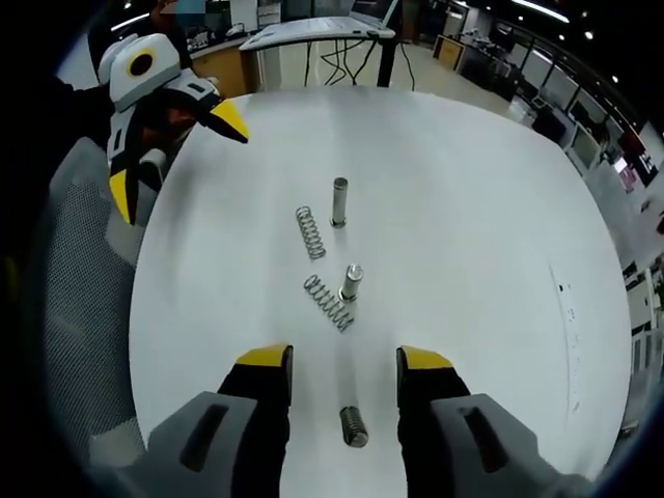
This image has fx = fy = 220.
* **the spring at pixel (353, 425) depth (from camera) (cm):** 11
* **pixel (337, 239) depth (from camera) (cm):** 22
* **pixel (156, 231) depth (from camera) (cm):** 21
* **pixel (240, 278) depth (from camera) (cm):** 19
